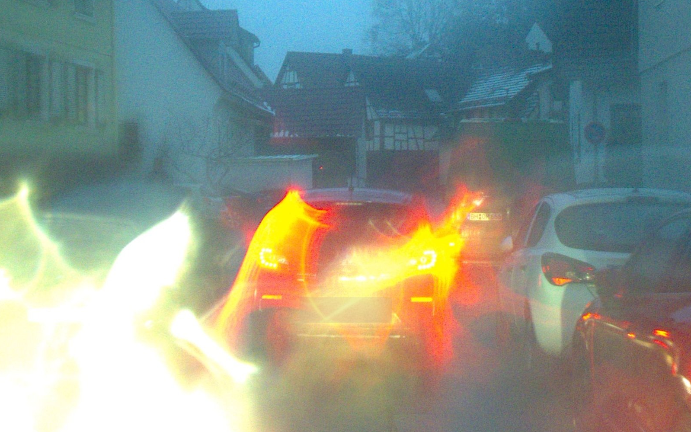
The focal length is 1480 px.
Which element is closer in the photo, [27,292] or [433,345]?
[433,345]

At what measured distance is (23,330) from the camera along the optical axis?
13019 mm

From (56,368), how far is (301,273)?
2.70 metres

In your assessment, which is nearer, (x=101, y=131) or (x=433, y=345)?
(x=433, y=345)

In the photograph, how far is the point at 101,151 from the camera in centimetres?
3709

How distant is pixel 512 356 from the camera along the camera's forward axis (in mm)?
10949

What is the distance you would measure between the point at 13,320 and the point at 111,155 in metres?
25.0

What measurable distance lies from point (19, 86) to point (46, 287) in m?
19.8

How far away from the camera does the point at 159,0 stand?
56.1 m

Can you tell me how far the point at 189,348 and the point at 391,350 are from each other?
261 cm

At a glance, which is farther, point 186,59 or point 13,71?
point 186,59

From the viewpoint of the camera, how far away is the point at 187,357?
13.1m

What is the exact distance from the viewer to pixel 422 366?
1158 cm

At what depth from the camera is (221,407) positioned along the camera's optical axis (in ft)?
36.7

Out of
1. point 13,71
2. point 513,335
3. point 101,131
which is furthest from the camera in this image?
point 101,131

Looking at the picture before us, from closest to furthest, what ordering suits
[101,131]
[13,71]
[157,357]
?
1. [157,357]
2. [13,71]
3. [101,131]

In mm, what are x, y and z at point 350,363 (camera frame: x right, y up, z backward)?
(36, -1147, -11575)

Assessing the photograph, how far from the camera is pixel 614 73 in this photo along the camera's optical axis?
38253 millimetres

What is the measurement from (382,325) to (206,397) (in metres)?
2.21

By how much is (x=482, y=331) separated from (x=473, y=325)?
0.10 meters

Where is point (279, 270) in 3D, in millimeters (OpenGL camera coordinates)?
(-525, -428, -11753)

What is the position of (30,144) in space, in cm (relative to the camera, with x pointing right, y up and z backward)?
(-701, 158, -3283)

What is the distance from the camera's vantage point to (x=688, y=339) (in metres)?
6.24
